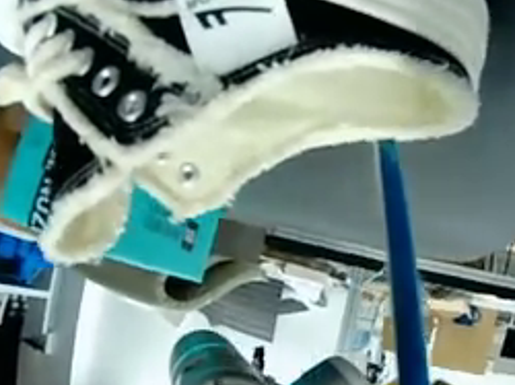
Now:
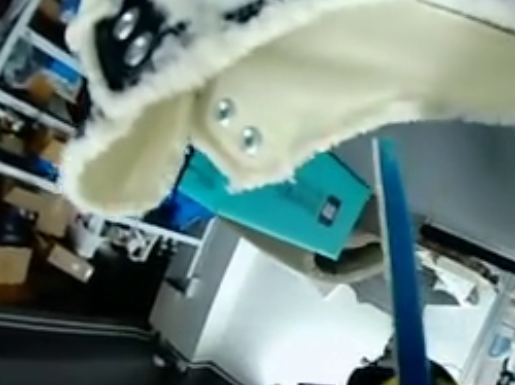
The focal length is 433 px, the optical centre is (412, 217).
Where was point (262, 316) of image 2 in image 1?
[123, 358]
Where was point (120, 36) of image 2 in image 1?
[101, 93]
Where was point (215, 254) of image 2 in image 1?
[64, 303]
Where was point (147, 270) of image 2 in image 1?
[4, 334]
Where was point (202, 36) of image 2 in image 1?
[205, 95]
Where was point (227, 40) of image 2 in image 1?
[227, 98]
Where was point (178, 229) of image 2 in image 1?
[25, 284]
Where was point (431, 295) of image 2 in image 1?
[280, 305]
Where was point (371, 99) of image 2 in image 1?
[299, 132]
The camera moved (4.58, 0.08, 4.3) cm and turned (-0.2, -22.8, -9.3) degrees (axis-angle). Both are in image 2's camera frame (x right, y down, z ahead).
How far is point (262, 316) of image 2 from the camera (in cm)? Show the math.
In image 1: (123, 358)
Lens distortion: too large to triangulate
Estimated depth ≈ 385.0 cm
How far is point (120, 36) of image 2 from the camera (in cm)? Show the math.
In image 1: (101, 93)
Lens distortion: too large to triangulate
Estimated depth ≈ 10.3 cm
